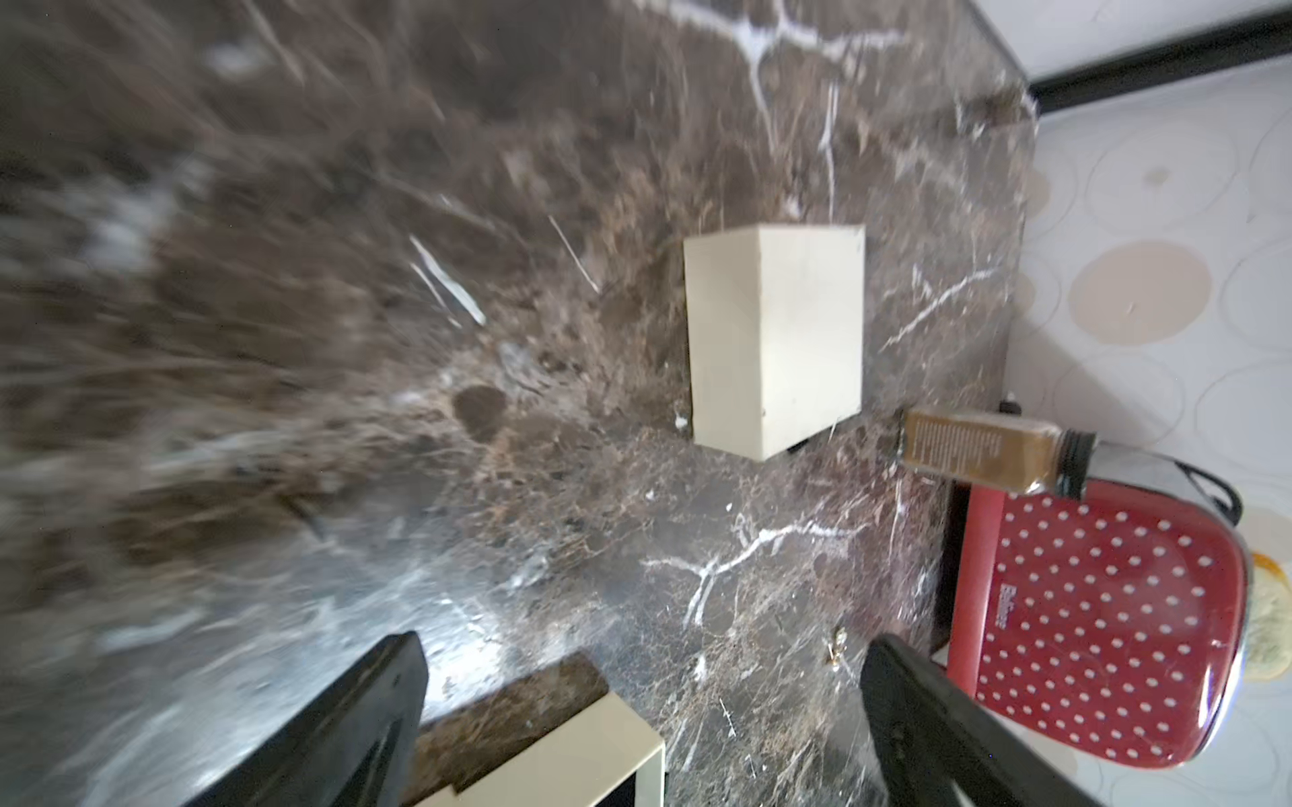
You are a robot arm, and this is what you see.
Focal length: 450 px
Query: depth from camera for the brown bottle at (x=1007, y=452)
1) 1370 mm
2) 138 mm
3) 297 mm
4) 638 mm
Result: 3
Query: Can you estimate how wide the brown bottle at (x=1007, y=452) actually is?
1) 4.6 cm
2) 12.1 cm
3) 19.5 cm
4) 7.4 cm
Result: 1
